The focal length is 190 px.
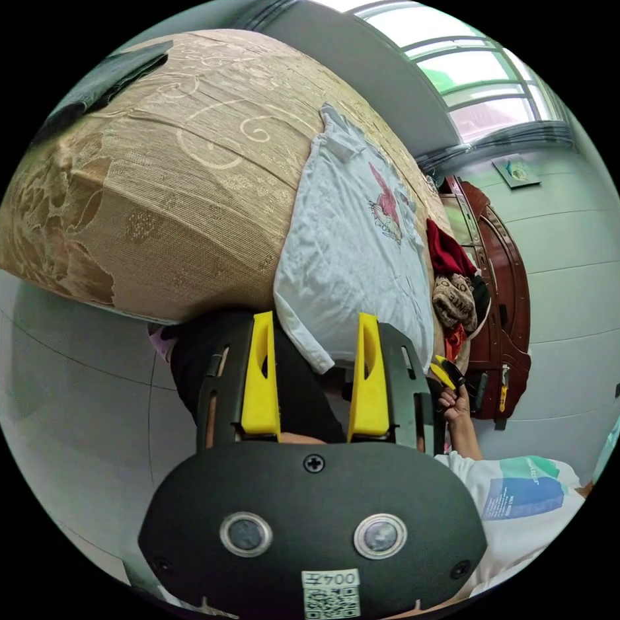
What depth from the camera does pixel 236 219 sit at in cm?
17.0

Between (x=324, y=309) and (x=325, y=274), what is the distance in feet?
0.14

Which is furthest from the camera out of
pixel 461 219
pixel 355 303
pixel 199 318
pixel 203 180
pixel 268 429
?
pixel 461 219

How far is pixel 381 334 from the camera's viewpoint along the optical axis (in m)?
0.10

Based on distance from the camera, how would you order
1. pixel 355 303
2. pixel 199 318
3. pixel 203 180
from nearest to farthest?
pixel 203 180, pixel 199 318, pixel 355 303

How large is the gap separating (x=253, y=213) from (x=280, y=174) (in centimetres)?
9.5

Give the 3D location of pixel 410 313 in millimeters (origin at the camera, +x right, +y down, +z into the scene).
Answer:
(231, 6, 391)

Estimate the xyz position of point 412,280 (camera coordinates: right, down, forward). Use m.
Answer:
(0.259, -0.077, 0.431)

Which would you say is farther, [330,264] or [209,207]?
[330,264]

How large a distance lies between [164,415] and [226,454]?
2.415ft

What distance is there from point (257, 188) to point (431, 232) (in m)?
0.82

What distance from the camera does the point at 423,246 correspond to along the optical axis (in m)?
0.53

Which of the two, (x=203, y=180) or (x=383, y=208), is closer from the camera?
(x=203, y=180)

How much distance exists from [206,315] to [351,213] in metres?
0.29

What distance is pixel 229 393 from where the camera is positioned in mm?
70

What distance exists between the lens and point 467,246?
3.588 feet

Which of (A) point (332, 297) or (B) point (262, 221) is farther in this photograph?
(A) point (332, 297)

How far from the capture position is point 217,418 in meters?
0.06

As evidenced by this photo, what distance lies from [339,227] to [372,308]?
0.462ft

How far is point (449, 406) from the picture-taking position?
36.1 cm

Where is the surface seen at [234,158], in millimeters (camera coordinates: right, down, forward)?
(-93, -184, 174)

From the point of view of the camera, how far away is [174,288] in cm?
16.0

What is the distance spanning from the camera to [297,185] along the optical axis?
23.9cm
